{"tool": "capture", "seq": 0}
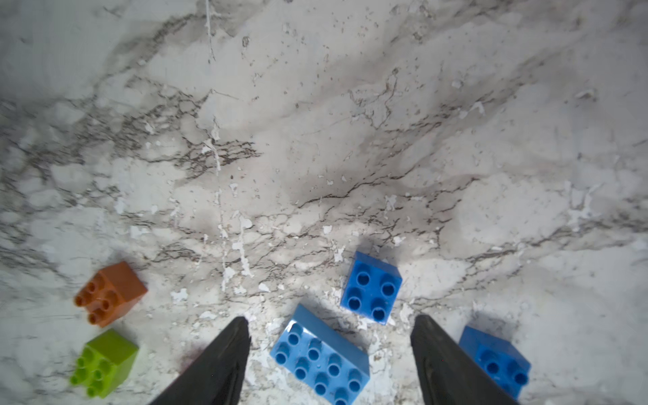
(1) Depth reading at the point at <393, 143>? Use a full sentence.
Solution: The camera is separated from the point at <393, 143> by 15.4 centimetres.
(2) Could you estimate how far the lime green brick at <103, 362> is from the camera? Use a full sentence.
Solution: The depth at the lime green brick at <103, 362> is 17.5 centimetres.
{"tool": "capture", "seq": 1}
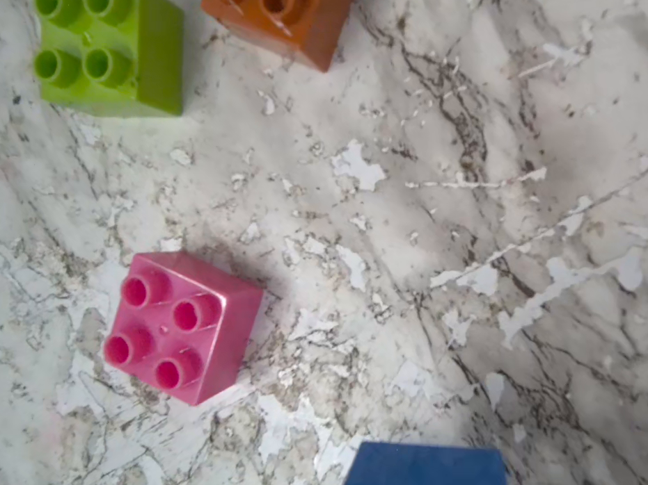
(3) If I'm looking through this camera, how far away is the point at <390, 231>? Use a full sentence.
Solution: The z-distance from the camera to the point at <390, 231> is 13.7 centimetres.
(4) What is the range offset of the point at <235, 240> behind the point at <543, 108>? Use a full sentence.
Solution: Relative to the camera, the point at <235, 240> is deeper than the point at <543, 108> by 3.3 centimetres.
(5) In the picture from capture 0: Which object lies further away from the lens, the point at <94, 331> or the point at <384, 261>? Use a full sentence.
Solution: Of the two, the point at <94, 331> and the point at <384, 261>, the farther is the point at <94, 331>.
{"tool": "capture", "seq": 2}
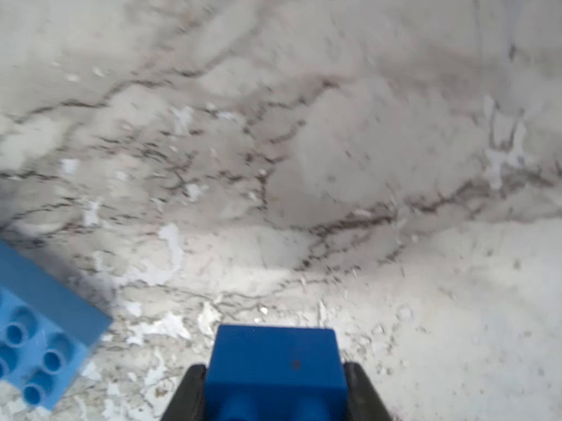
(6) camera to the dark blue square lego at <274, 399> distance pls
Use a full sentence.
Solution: Seen from the camera, the dark blue square lego at <274, 399> lies at a depth of 7.6 centimetres.
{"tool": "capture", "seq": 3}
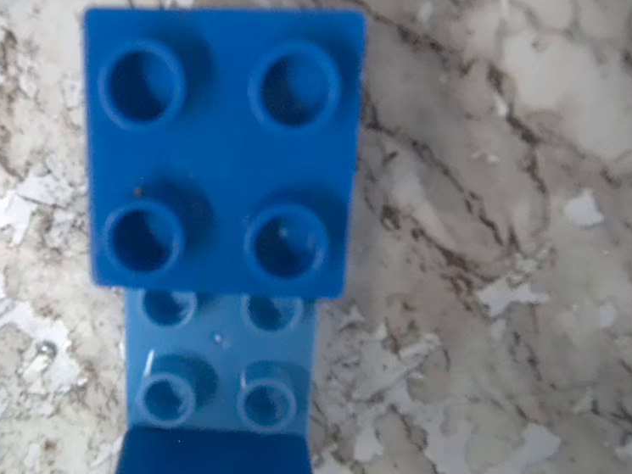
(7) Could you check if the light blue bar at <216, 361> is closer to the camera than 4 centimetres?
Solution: No.
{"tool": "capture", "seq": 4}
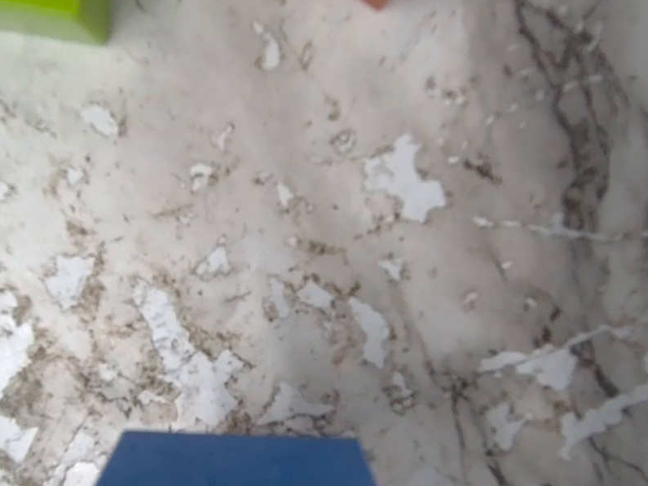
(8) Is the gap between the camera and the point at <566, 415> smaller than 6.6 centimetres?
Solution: No.
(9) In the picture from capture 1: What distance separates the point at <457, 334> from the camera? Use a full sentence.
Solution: The range from the camera to the point at <457, 334> is 13.1 centimetres.
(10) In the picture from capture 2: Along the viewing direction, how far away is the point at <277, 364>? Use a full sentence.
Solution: From the lens, the point at <277, 364> is about 8.1 centimetres away.
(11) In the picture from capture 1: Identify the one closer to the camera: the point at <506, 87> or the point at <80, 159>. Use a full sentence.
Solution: In the comparison between the point at <506, 87> and the point at <80, 159>, the closer to the camera is the point at <506, 87>.
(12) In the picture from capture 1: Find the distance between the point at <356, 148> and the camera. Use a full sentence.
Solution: The estimated depth of the point at <356, 148> from the camera is 14.1 centimetres.
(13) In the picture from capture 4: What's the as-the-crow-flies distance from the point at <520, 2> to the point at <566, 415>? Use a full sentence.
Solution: A straight line from the point at <520, 2> to the point at <566, 415> would be 7.5 centimetres long.
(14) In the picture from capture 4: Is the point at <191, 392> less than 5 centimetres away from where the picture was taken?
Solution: No.
